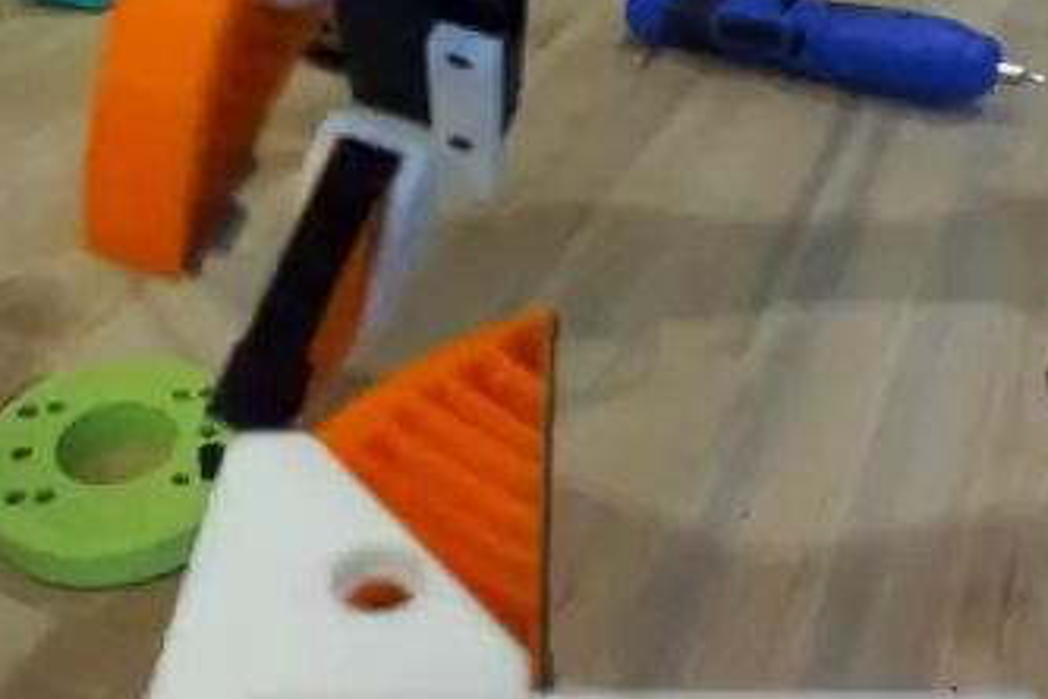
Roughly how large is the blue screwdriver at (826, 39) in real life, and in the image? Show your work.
Physical span ≈ 23.9 cm
Endpoints: (628, 0), (1032, 81)
Apparent span = sqrt((1032 - 628)^2 + (81 - 0)^2) = 412 px
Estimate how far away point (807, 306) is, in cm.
47.7
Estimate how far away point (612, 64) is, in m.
0.648
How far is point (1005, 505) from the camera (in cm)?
39.5
